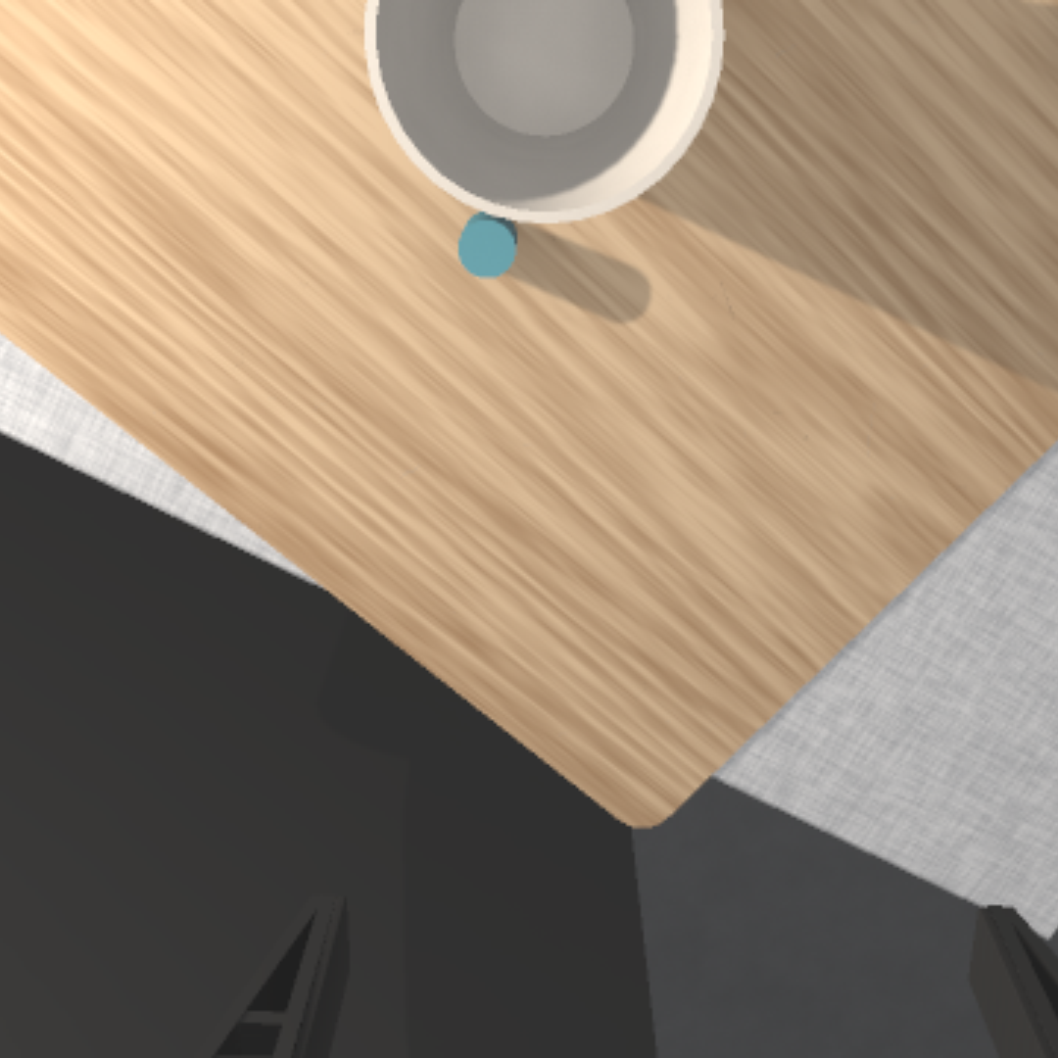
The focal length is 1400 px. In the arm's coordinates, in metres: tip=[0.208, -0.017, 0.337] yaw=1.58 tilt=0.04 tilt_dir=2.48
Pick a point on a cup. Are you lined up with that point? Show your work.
Cup: at (545, 95)
Spot straight below the gripper: (579, 323)
Error right in the picture ≈ -0.012 m
Error up in the picture ≈ 0.075 m
Picture right, in the arm's axes = (cos(yaw), sin(yaw)) = (cos(1.58), sin(1.58)) = (-0.009, 1.000)
Picture up, in the arm's axes = (-sin(yaw), cos(yaw)) = (-1.000, -0.009)
Move = error right × picture right + error up × picture up = -0.012 × (-0.009, 1.000) + 0.075 × (-1.000, -0.009) = (-0.075, -0.013) m
Target = tip + move = (0.208, -0.017) + (-0.075, -0.013) = (0.133, -0.030) m
Length of the move = √((-0.075)² + (-0.013)²) = 0.076 m
Lined up (within 0.02 m)? 0.076 ≥ 0.02, so no
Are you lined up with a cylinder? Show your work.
Cylinder: at (489, 245)
Spot straight below the gripper: (579, 323)
Error right in the picture ≈ -0.030 m
Error up in the picture ≈ 0.030 m
Picture right, in the arm's axes = (cos(yaw), sin(yaw)) = (cos(1.58), sin(1.58)) = (-0.009, 1.000)
Picture up, in the arm's axes = (-sin(yaw), cos(yaw)) = (-1.000, -0.009)
Move = error right × picture right + error up × picture up = -0.030 × (-0.009, 1.000) + 0.030 × (-1.000, -0.009) = (-0.030, -0.030) m
Target = tip + move = (0.208, -0.017) + (-0.030, -0.030) = (0.178, -0.047) m
Length of the move = √((-0.030)² + (-0.030)²) = 0.042 m
Lined up (within 0.02 m)? 0.042 ≥ 0.02, so no
